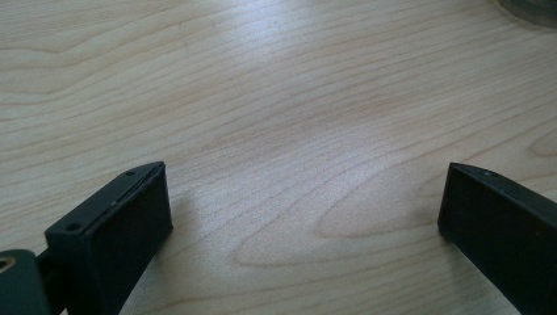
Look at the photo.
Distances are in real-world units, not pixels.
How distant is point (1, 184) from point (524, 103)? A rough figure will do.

8 in

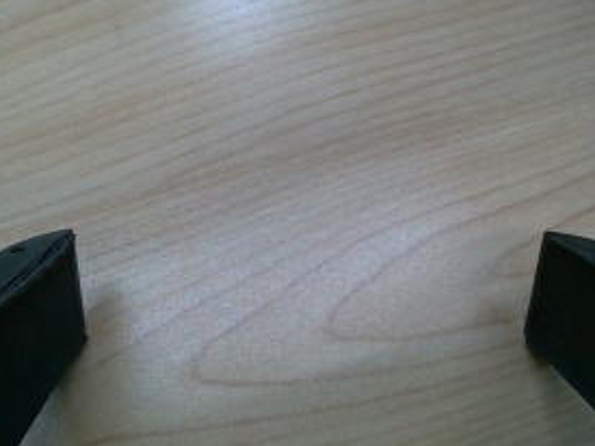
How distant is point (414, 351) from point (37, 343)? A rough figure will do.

3 in

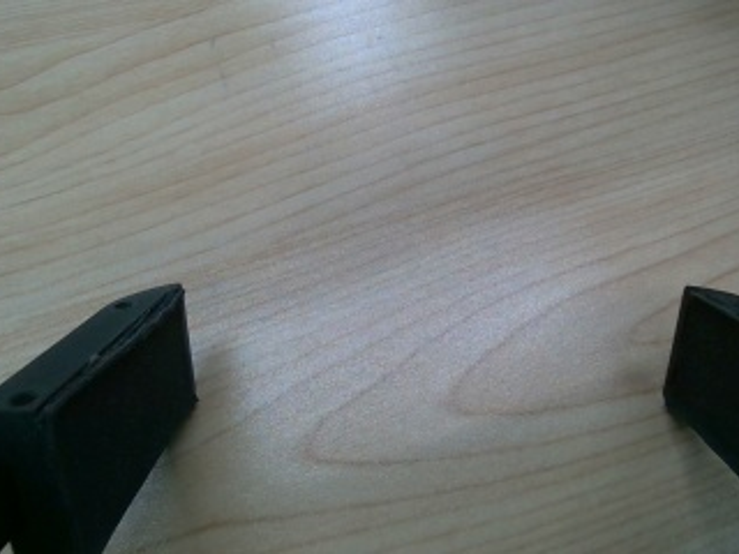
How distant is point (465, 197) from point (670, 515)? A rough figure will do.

3 in

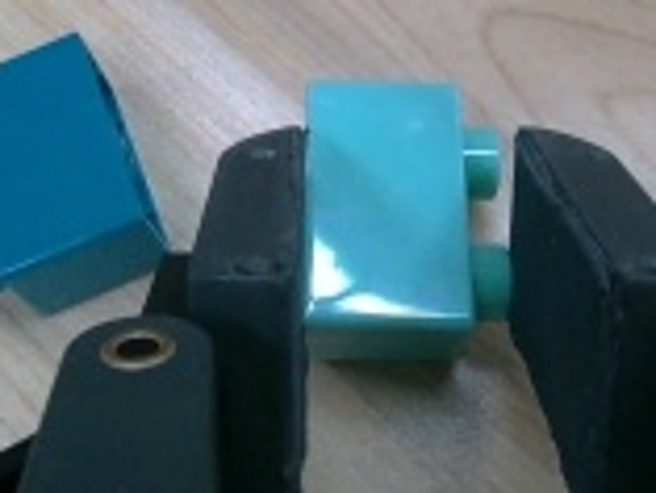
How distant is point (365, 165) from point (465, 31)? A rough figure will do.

2 in

